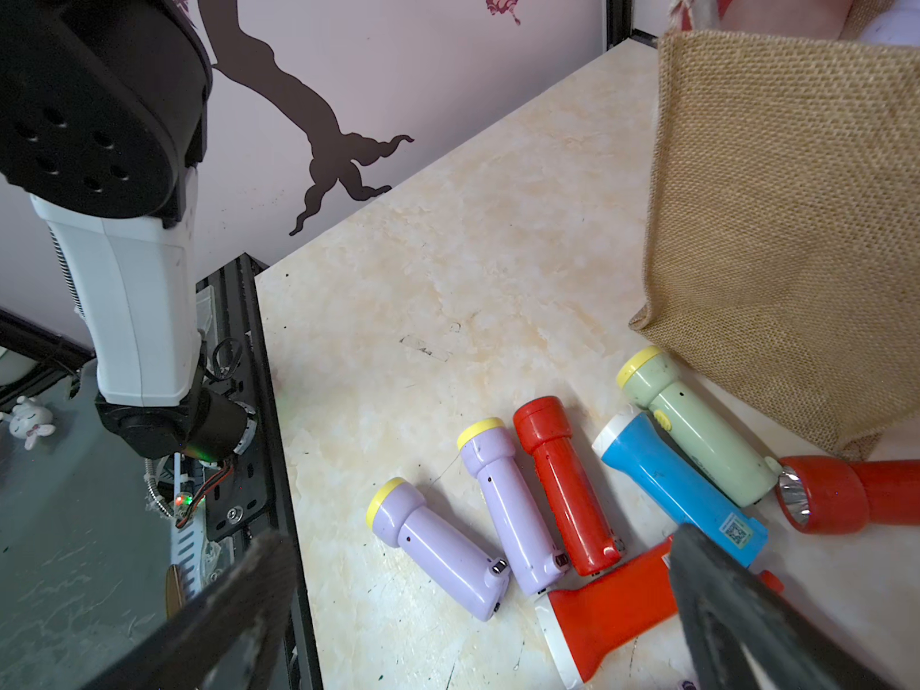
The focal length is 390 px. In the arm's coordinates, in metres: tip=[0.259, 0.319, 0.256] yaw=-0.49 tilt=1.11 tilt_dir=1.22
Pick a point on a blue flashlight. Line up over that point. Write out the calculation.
Blue flashlight: at (631, 447)
Going straight down, the gripper lands at: (560, 604)
Error right in the image: about 0.061 m
Error up in the image: about 0.090 m
Image right, in the arm's axes = (cos(yaw), sin(yaw)) = (cos(-0.49), sin(-0.49)) = (0.882, -0.471)
Image up, in the arm's axes = (-sin(yaw), cos(yaw)) = (0.471, 0.882)
Move = error right * image right + error up * image up = 0.061 * (0.882, -0.471) + 0.090 * (0.471, 0.882) = (0.096, 0.051) m
Target = tip + move = (0.259, 0.319) + (0.096, 0.051) = (0.355, 0.370) m
Distance to move = sqrt(0.096^2 + 0.051^2) = 0.109 m
Lined up before moving (within 0.02 m)? 0.109 >= 0.02, so no
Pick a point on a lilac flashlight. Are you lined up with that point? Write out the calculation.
Lilac flashlight: at (474, 576)
Going straight down, the gripper lands at: (560, 604)
Error right in the image: about -0.062 m
Error up in the image: about 0.016 m
Image right, in the arm's axes = (cos(yaw), sin(yaw)) = (cos(-0.49), sin(-0.49)) = (0.882, -0.471)
Image up, in the arm's axes = (-sin(yaw), cos(yaw)) = (0.471, 0.882)
Move = error right * image right + error up * image up = -0.062 * (0.882, -0.471) + 0.016 * (0.471, 0.882) = (-0.047, 0.043) m
Target = tip + move = (0.259, 0.319) + (-0.047, 0.043) = (0.212, 0.362) m
Distance to move = sqrt((-0.047)^2 + 0.043^2) = 0.064 m
Lined up (within 0.02 m)? 0.064 >= 0.02, so no
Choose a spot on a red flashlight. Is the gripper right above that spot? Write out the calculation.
Red flashlight: at (543, 427)
Going straight down, the gripper lands at: (560, 604)
Error right in the image: about -0.002 m
Error up in the image: about 0.111 m
Image right, in the arm's axes = (cos(yaw), sin(yaw)) = (cos(-0.49), sin(-0.49)) = (0.882, -0.471)
Image up, in the arm's axes = (-sin(yaw), cos(yaw)) = (0.471, 0.882)
Move = error right * image right + error up * image up = -0.002 * (0.882, -0.471) + 0.111 * (0.471, 0.882) = (0.051, 0.099) m
Target = tip + move = (0.259, 0.319) + (0.051, 0.099) = (0.310, 0.418) m
Distance to move = sqrt(0.051^2 + 0.099^2) = 0.111 m
Lined up (within 0.02 m)? 0.111 >= 0.02, so no
